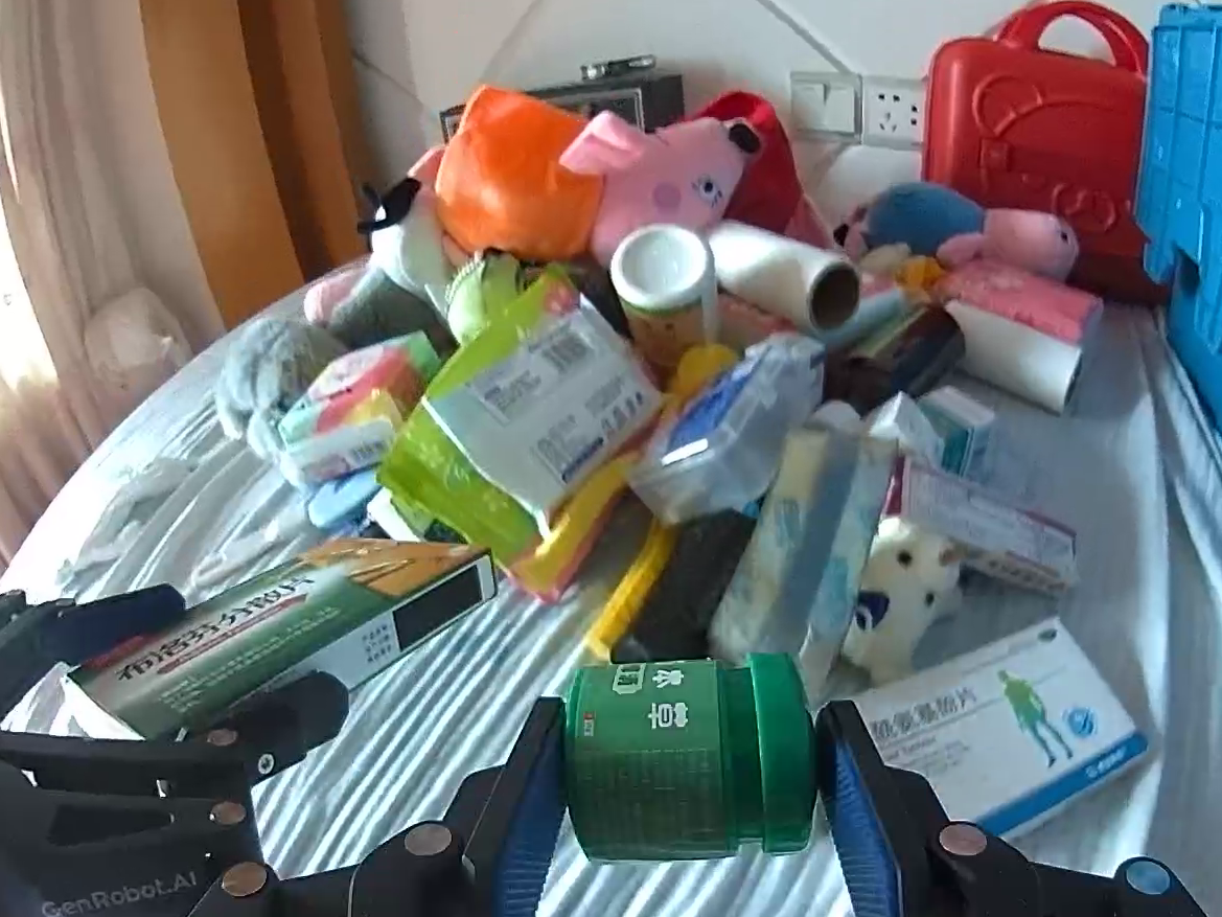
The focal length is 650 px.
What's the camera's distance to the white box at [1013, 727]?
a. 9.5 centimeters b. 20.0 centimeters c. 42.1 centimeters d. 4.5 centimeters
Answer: b
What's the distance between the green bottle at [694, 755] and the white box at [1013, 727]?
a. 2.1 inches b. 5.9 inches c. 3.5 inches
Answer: b
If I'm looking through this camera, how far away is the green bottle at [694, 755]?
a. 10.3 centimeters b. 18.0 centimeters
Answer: a
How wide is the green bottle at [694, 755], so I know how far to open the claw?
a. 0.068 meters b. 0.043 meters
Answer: b
